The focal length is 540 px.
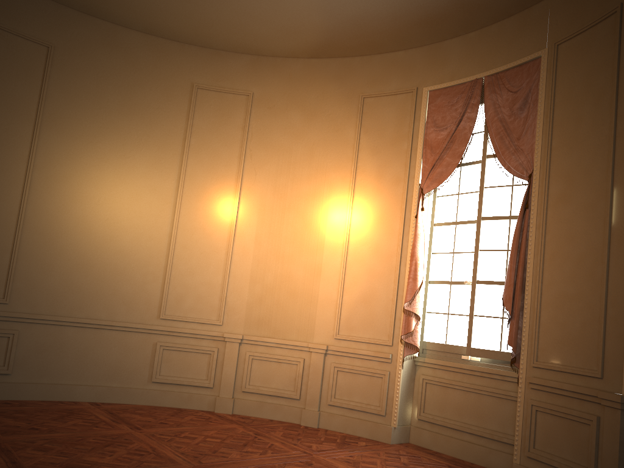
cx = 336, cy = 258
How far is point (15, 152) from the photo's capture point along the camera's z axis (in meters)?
5.62

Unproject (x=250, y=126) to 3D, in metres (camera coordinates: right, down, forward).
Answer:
(-1.04, -1.59, 6.50)

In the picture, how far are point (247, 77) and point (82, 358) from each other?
3.77 meters

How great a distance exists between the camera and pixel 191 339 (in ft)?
20.3

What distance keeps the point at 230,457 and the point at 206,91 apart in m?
4.28

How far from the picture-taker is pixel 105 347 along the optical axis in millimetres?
5985

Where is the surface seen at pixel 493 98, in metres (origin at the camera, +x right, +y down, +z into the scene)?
(1.53, -1.56, 5.27)

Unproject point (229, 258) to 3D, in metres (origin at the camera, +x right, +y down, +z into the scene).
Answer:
(-1.25, 0.00, 6.29)

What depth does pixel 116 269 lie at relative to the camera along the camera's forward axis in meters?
6.08

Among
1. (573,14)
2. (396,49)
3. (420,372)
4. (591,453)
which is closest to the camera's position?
(591,453)

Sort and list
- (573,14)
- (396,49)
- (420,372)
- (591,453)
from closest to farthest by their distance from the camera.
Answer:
(591,453)
(573,14)
(420,372)
(396,49)

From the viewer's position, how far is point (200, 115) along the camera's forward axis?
647 centimetres

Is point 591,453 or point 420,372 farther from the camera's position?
point 420,372

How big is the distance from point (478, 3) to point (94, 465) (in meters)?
5.06

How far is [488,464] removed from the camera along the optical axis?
488 cm

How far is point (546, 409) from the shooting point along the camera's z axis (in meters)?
4.22

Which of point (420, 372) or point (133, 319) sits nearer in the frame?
point (420, 372)

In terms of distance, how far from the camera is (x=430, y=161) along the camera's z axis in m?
5.66

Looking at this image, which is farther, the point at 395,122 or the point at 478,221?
the point at 395,122

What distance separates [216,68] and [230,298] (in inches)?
110

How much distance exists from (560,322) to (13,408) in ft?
16.5

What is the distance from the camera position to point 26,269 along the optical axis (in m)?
5.66

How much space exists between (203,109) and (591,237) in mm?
4560
